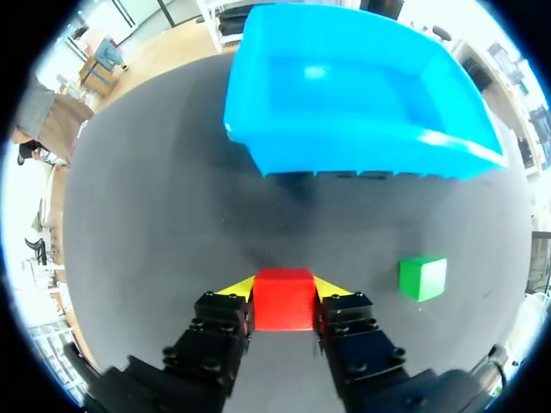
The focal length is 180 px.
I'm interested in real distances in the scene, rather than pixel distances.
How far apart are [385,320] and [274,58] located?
0.27 meters

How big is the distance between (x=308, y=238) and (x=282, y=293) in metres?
0.05

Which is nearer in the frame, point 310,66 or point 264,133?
point 264,133

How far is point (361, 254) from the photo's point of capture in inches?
4.83

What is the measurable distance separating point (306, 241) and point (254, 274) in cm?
4.5

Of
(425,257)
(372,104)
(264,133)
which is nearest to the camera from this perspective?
(264,133)

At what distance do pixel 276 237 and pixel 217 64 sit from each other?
0.22 meters

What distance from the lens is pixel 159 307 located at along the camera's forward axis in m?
0.12

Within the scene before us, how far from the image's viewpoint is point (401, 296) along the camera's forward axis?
0.12 m

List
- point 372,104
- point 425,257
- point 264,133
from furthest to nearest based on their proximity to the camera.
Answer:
1. point 372,104
2. point 425,257
3. point 264,133

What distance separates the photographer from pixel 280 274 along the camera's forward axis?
10.0 cm

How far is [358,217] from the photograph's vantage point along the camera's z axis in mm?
126

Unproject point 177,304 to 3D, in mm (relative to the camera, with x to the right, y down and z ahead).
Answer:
(-90, 79, 119)

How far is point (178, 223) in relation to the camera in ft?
0.43

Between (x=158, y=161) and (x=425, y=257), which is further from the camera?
(x=158, y=161)

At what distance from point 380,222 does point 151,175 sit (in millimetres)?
204

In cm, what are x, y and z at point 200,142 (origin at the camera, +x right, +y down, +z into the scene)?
(-7.4, -6.0, 14.1)

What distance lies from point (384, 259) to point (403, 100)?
0.542 feet

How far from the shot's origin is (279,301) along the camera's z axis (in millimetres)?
84

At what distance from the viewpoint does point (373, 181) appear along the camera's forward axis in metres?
0.13

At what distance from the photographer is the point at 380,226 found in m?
0.12

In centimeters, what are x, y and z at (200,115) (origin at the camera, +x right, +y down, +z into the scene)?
(-8.1, -9.2, 14.6)
